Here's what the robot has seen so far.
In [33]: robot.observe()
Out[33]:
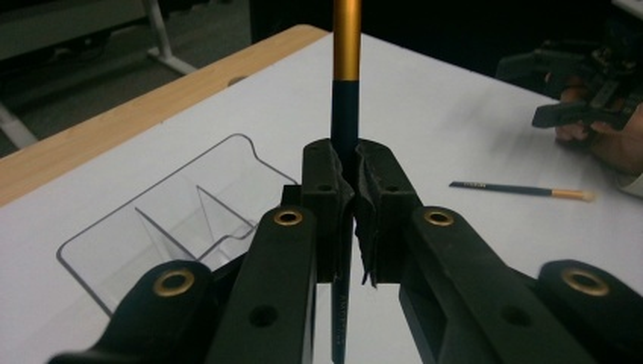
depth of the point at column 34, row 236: 28.3cm
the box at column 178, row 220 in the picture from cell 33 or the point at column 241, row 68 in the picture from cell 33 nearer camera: The box at column 178, row 220 in the picture from cell 33
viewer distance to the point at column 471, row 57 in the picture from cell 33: 79.4cm
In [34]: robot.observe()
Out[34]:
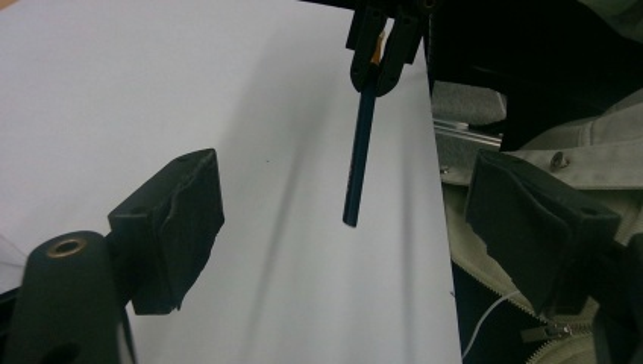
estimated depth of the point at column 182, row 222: 7.9cm
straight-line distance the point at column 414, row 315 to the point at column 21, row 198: 28.0cm
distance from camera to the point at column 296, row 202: 25.4cm
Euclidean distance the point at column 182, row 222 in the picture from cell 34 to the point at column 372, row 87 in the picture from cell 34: 12.1cm
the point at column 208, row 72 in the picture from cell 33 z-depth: 51.9cm
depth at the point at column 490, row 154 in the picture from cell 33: 39.7cm
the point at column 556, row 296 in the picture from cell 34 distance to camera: 7.2cm
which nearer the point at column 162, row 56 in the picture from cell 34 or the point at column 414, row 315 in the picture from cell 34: The point at column 414, row 315 in the picture from cell 34
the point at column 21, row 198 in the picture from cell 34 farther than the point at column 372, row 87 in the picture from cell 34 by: 6.2cm
